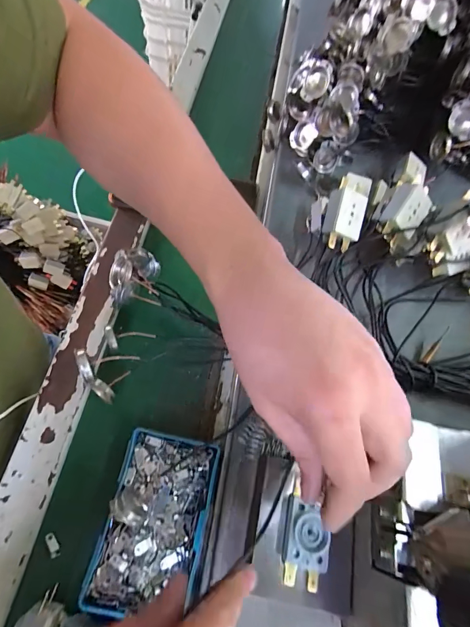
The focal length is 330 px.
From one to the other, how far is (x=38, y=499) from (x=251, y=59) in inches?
45.17

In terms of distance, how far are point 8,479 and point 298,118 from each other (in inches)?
17.64

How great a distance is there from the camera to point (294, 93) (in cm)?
37.7

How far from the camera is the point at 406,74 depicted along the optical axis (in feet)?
1.283

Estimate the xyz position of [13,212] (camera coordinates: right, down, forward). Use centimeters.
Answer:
(-45.0, -20.5, 67.9)

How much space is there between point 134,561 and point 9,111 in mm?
301

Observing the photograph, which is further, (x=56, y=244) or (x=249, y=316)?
(x=56, y=244)

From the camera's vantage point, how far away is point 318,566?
0.209m

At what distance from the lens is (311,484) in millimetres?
181

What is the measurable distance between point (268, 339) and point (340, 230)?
0.161 m

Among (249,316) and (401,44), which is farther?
(401,44)

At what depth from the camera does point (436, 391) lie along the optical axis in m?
0.283

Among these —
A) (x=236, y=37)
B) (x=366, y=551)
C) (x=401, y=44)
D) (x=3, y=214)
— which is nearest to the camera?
(x=366, y=551)

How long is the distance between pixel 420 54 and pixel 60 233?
723mm

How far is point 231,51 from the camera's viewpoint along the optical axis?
0.976 meters

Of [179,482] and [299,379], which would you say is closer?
[299,379]

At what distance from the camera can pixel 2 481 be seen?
25.8 centimetres

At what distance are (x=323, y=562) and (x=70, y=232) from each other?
821 millimetres

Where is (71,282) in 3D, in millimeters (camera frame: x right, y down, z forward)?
(-365, -69, 744)

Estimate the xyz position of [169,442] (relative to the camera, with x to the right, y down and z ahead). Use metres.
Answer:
(-0.054, 0.105, 0.273)

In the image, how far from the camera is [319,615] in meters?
0.225

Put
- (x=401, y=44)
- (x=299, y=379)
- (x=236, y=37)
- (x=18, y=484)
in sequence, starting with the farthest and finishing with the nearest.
(x=236, y=37) → (x=401, y=44) → (x=18, y=484) → (x=299, y=379)

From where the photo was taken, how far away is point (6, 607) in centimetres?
22.7
